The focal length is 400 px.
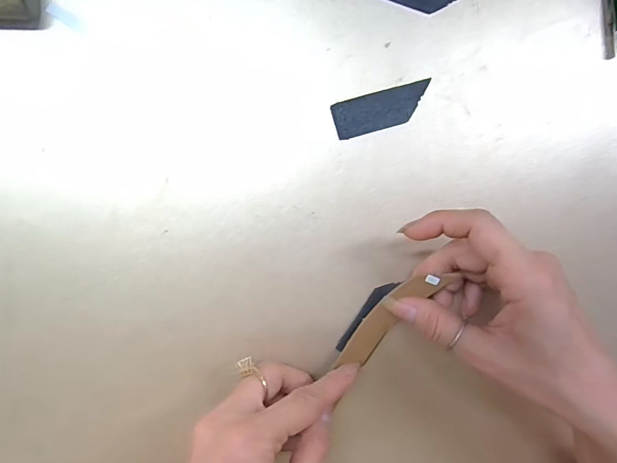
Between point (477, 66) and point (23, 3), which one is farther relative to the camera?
point (477, 66)

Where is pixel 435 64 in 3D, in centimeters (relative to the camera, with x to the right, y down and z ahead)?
(8.2, -10.7, 25.3)

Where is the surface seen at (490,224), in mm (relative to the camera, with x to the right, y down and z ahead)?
(94, -4, 201)

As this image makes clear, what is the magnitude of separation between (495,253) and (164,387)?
20.6 cm

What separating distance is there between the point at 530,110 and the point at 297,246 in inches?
7.16

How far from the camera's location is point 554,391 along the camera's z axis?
0.625ft

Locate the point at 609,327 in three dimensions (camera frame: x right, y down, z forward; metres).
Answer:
(0.216, 0.069, 0.278)

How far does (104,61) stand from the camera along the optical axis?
0.235 meters

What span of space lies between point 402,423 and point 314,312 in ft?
0.320

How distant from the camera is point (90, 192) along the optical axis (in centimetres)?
23.5

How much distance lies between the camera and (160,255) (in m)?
0.240

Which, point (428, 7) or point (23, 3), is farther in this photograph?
point (428, 7)

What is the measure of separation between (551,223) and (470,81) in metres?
0.112

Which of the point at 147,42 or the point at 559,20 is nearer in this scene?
the point at 147,42

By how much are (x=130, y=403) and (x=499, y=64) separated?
318 millimetres

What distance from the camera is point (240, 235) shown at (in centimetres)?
24.5

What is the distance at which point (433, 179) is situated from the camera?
25.7 centimetres

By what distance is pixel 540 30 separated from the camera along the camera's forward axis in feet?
0.863

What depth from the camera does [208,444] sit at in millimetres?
191

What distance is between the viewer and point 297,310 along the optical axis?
25.1 cm
